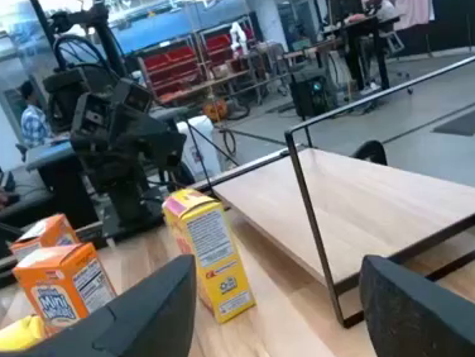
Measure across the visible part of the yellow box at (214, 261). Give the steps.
True span: about 13.9 cm
Edges: (183, 189), (238, 313)
Span in the image = sqrt((238 - 183)^2 + (313 - 189)^2) = 136 px
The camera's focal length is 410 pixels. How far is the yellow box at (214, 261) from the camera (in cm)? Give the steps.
Distance from the camera = focal length * true span / span in the image = 410 * 13.9 / 136 = 41.9 cm
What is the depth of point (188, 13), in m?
4.591
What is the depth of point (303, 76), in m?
4.937
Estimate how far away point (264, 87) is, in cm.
500.0
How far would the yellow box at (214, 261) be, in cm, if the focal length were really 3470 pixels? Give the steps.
Distance from the camera = focal length * true span / span in the image = 3470 * 13.9 / 136 = 354.7 cm
